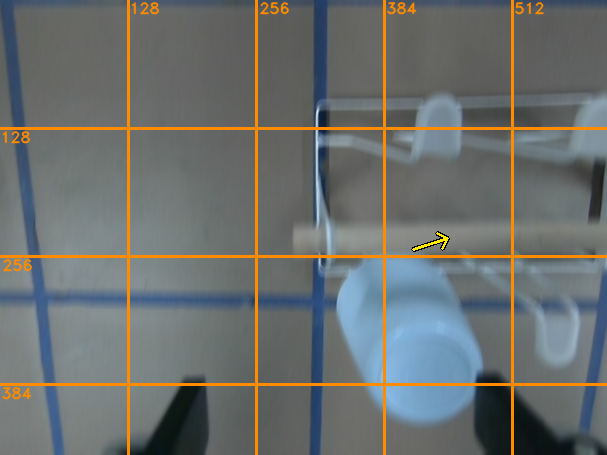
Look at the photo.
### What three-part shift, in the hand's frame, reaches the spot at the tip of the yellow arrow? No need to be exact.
0.05 meters to the right, 0.05 meters up, 0.03 meters forward

